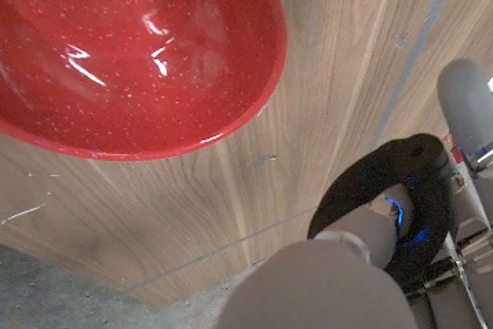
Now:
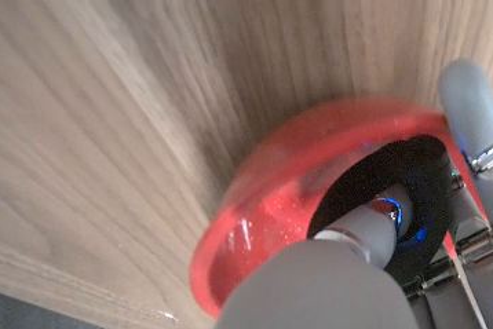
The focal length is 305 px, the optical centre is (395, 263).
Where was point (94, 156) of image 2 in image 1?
out of view
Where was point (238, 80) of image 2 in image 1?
out of view
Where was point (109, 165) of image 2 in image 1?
out of view
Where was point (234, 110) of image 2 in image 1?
out of view
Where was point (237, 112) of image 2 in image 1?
out of view
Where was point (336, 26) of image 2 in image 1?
out of view
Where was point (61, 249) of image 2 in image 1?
out of view
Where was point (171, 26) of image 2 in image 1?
out of view
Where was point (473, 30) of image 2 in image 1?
out of view
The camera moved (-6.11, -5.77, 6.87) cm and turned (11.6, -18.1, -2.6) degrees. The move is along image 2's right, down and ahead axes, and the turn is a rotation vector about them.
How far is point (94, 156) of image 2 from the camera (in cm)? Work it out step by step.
Same point in image 1: out of view, so can't triangulate
Depth ≈ 11.8 cm
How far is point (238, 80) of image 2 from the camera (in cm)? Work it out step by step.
Same point in image 1: out of view, so can't triangulate
Depth ≈ 11.7 cm
